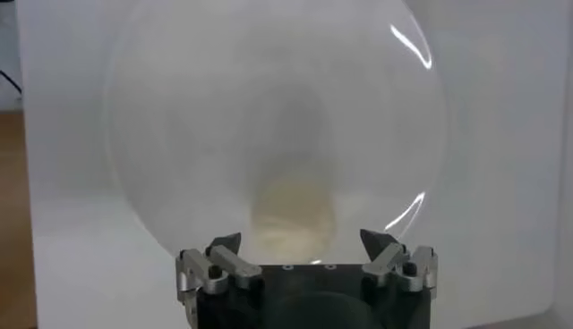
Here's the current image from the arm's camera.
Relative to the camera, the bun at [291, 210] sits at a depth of 0.289 m.
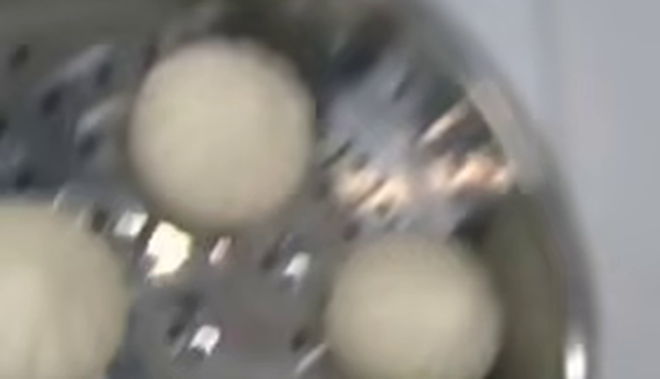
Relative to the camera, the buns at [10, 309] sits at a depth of 0.230 m.
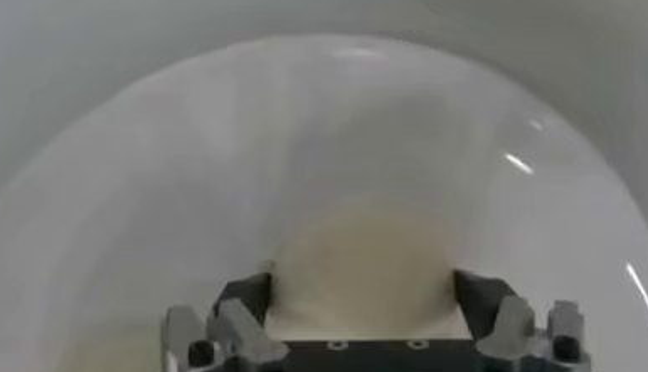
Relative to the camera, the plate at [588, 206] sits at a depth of 0.231 m.
